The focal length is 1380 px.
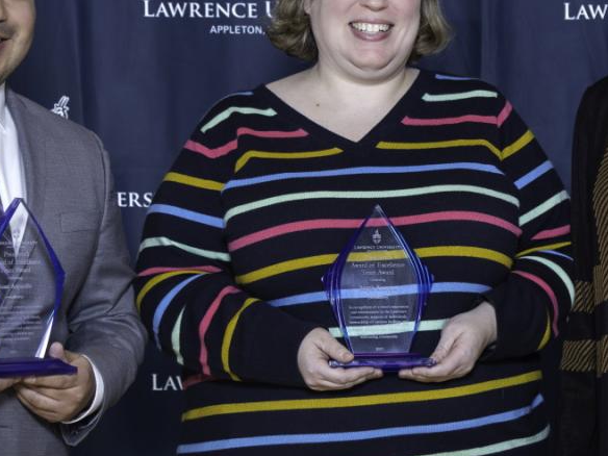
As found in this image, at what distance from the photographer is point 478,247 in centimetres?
215

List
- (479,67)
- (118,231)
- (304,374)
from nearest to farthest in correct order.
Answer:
(304,374) → (118,231) → (479,67)

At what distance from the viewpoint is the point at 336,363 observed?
6.64 feet

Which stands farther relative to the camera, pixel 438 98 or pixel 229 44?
pixel 229 44

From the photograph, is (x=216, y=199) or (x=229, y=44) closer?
(x=216, y=199)

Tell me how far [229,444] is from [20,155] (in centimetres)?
57

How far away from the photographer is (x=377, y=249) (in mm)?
2059

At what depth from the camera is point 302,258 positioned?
212cm

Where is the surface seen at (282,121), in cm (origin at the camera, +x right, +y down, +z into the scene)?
(-3, -17, 222)

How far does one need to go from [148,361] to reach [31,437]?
1.32 m

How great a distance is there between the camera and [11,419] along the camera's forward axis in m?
2.17

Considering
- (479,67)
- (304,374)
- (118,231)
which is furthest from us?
(479,67)

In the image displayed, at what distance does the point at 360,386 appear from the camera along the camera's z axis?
2.10 metres

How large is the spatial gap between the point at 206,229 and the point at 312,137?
22 cm

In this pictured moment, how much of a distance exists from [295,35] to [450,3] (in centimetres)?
108

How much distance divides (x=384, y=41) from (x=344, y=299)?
0.44 m

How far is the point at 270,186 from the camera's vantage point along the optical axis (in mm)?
2166

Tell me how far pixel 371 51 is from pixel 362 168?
0.65 ft

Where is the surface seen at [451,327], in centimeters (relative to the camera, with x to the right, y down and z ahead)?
(22, 15, 207)

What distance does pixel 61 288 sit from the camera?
2118 mm

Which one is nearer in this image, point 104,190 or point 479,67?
point 104,190

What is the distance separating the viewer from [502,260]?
2179mm

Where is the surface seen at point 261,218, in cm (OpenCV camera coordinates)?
(-6, -2, 215)
